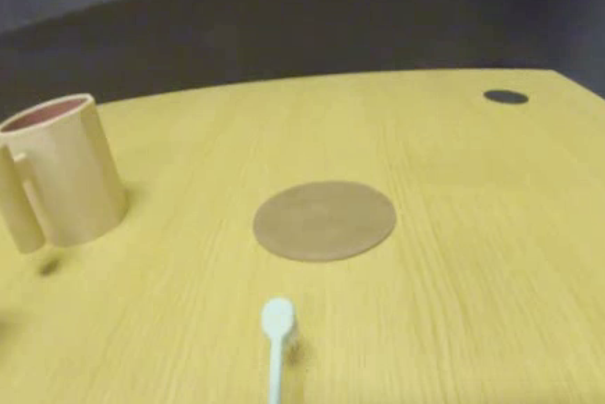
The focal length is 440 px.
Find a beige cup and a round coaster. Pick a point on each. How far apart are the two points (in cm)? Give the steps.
Beige cup: pixel (49, 160), depth ~ 27.4 cm
Round coaster: pixel (327, 219), depth ~ 29.2 cm
Gap in the image plane ~ 19.7 cm
Depth gap = 29.2 - 27.4 = 1.8 cm
Straight-line distance = sqrt(gap in the image plane**2 + depth gap**2) = sqrt(19.7**2 + 1.8**2) = 19.8 cm
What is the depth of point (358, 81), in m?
0.561
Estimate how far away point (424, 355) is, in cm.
18.8
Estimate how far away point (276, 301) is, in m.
0.190
